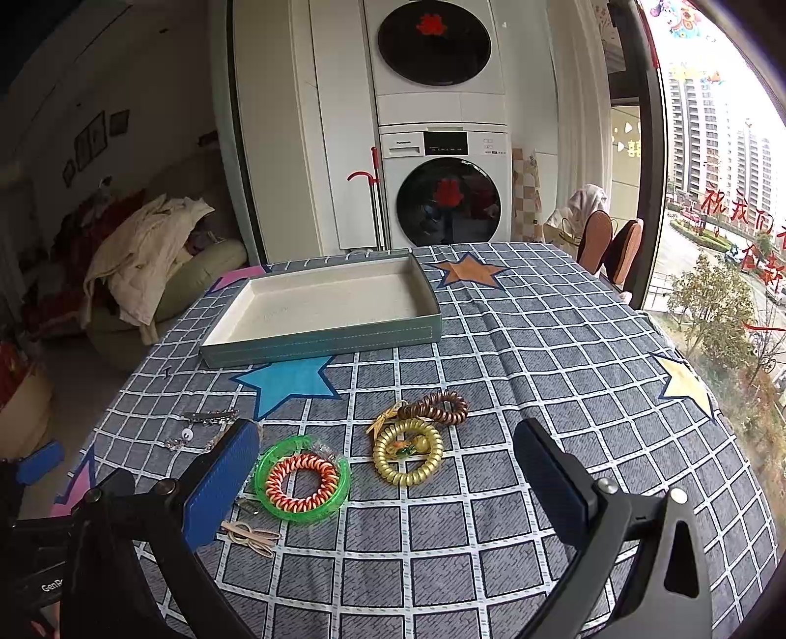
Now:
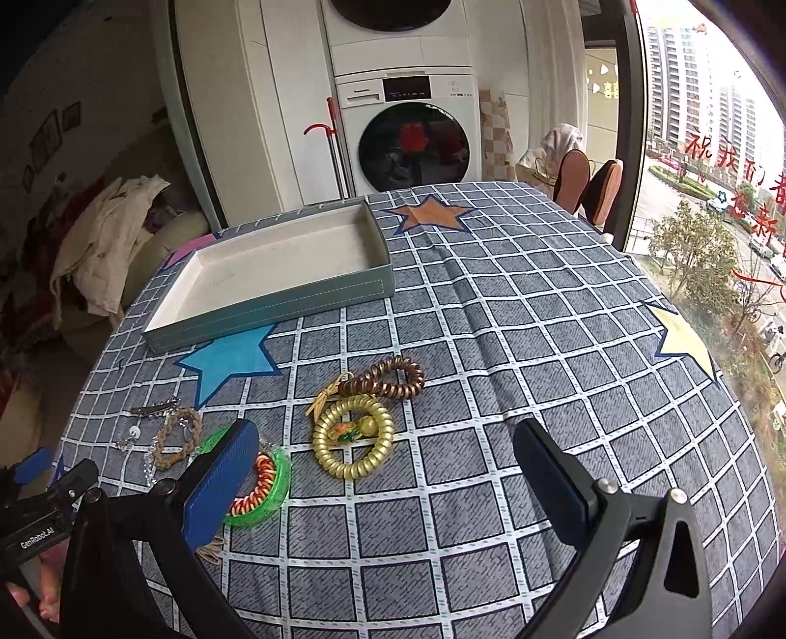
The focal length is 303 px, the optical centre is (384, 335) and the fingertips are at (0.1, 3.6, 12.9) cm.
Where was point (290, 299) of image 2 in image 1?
[346, 336]
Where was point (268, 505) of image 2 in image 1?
[329, 505]
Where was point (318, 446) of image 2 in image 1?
[378, 457]
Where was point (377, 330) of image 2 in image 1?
[426, 368]
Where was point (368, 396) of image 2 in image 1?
[423, 420]
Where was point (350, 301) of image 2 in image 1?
[401, 342]
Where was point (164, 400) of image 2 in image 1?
[220, 409]
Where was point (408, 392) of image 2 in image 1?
[455, 419]
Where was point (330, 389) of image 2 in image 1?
[388, 413]
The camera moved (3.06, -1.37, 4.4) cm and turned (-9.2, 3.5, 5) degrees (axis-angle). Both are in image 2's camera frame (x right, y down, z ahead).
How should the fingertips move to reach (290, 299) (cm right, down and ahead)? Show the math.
Same point in image 1: (346, 336)
Lens distortion: too large to triangulate
Depth ≈ 27.1 cm
Right of the camera ≈ -8.8 cm
Down from the camera ≈ -3.4 cm
From the fingertips = (right, down, depth) - fingertips = (-8.8, -3.4, 27.1) - (0.1, 3.6, 12.9) = (-8.9, -7.0, 14.2) cm
Between the fingers? no
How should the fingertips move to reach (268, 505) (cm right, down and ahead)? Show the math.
Same point in image 1: (329, 505)
Lens distortion: too large to triangulate
Depth ≈ 15.3 cm
Right of the camera ≈ -7.0 cm
Down from the camera ≈ 10.3 cm
From the fingertips = (right, down, depth) - fingertips = (-7.0, 10.3, 15.3) - (0.1, 3.6, 12.9) = (-7.1, 6.7, 2.4) cm
Between the fingers? no
